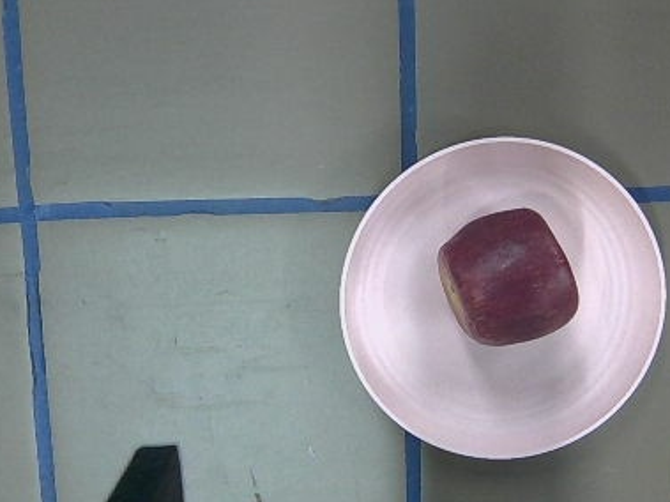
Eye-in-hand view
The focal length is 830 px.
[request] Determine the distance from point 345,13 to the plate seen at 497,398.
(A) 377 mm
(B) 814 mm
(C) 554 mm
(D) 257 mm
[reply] (D) 257 mm
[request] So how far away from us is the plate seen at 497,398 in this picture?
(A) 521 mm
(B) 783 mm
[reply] (A) 521 mm
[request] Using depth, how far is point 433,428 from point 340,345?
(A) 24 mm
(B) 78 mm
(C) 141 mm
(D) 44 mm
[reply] (B) 78 mm
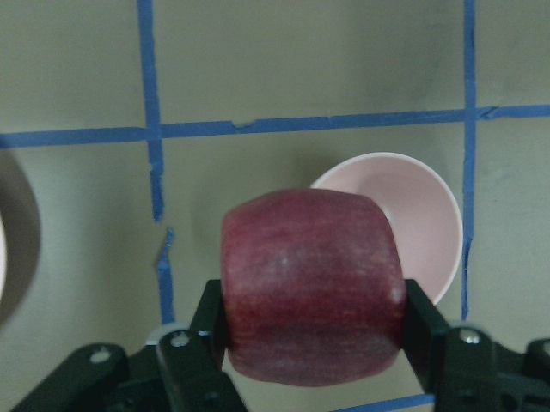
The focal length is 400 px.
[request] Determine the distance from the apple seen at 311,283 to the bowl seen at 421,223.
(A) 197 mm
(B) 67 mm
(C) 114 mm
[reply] (A) 197 mm
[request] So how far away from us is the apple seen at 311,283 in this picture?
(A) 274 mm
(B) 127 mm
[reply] (B) 127 mm
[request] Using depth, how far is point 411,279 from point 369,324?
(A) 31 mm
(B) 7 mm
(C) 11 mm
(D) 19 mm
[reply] (A) 31 mm
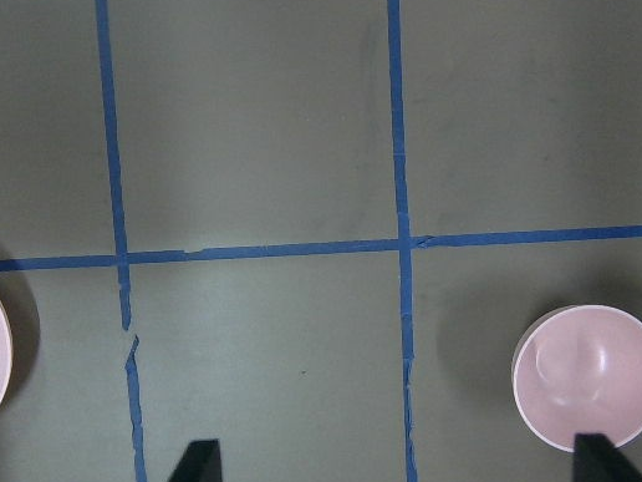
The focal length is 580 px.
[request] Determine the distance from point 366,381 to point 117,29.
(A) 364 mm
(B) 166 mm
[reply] (A) 364 mm
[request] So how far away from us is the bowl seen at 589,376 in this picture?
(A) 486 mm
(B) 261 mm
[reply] (A) 486 mm
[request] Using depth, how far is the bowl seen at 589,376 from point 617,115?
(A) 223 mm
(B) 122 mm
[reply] (A) 223 mm
